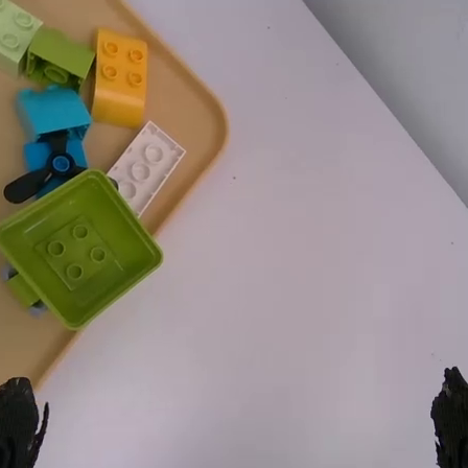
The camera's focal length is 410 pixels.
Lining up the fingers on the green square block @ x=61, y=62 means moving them 10 centimetres left and 7 centimetres up.
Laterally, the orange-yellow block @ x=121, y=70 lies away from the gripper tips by 7 centimetres left.
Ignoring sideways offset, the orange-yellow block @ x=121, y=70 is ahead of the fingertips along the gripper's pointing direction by 22 centimetres.
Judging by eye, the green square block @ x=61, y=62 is 23 centimetres from the camera.
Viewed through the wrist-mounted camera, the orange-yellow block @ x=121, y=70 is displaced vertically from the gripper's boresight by 6 centimetres up.
